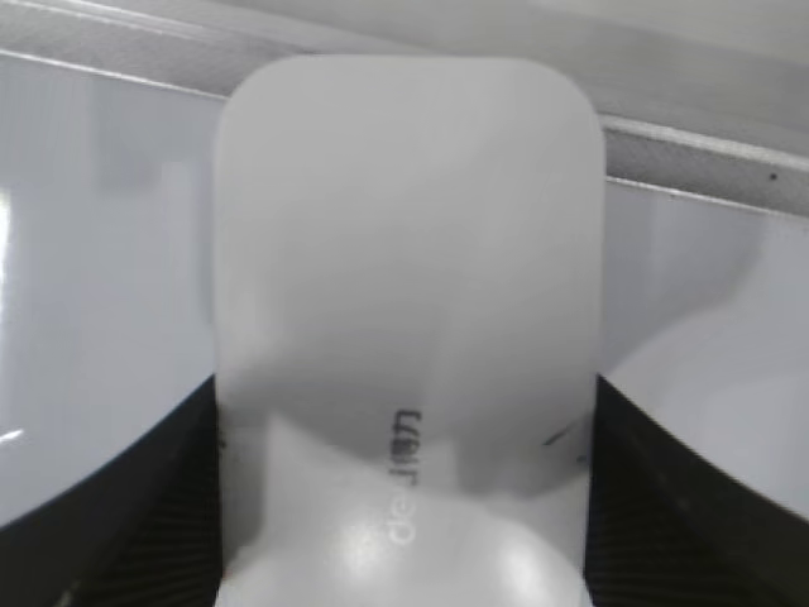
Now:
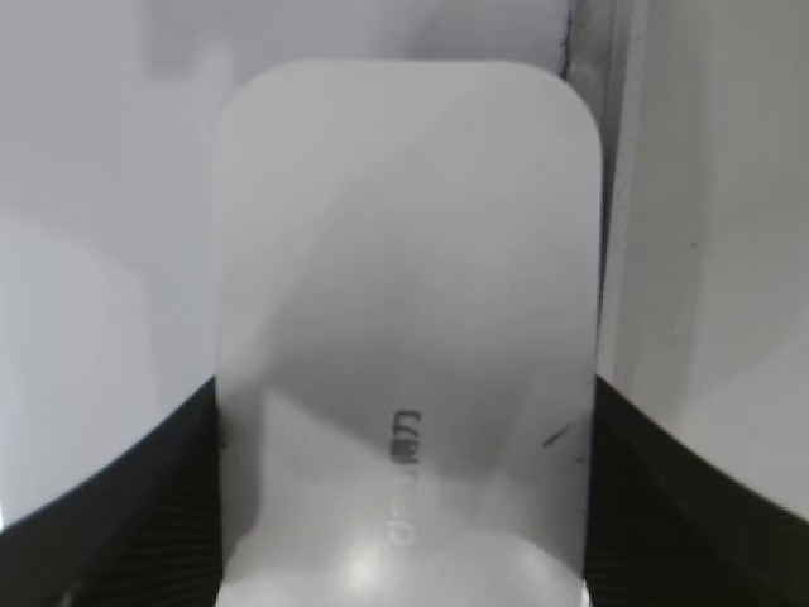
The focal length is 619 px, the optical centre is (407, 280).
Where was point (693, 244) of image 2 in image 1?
out of view
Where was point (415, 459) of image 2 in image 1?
moved
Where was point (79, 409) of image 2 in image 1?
out of view
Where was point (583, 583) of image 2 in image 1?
moved
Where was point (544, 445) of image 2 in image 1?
moved
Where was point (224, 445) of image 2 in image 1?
on the gripper
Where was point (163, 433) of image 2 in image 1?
on the gripper
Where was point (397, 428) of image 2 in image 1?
moved
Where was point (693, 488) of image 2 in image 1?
on the gripper
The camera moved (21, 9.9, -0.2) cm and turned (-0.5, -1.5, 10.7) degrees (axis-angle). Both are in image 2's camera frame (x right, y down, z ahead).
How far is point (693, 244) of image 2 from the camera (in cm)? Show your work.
Same point in image 1: out of view, so can't triangulate
Depth by eye ≈ 15.9 cm
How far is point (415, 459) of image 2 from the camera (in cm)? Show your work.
Same point in image 1: it moved, so can't triangulate
Depth by eye ≈ 9.9 cm
